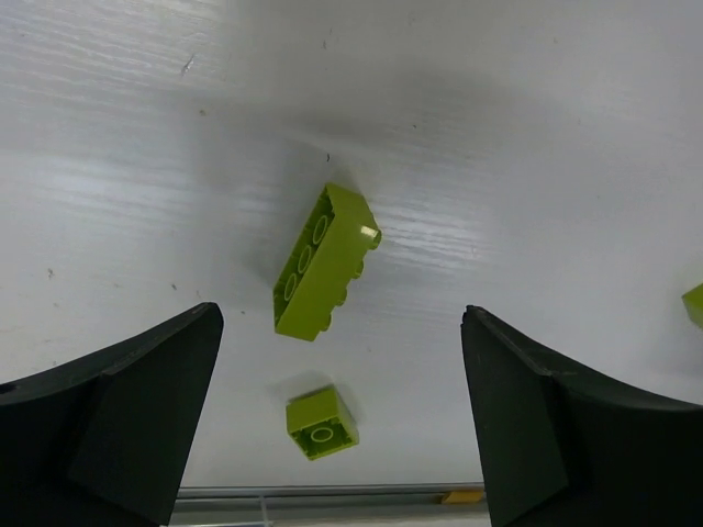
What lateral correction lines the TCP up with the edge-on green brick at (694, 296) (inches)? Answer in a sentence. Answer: Compared with the fingertips, the edge-on green brick at (694, 296) sits off to the side by 8.7 in to the right.
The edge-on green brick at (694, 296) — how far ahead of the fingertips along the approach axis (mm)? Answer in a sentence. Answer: Along the gripper's pointing direction, the edge-on green brick at (694, 296) lies ahead of the fingertips by 76 mm.
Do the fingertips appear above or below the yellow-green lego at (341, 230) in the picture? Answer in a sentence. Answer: The fingertips appear below the yellow-green lego at (341, 230) in the picture.
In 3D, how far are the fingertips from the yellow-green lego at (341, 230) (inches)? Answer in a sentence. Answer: The yellow-green lego at (341, 230) sits 1.4 in from the gripper's fingertips.
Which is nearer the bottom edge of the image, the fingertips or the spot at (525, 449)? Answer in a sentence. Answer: The spot at (525, 449) is closer to the bottom edge than the fingertips.
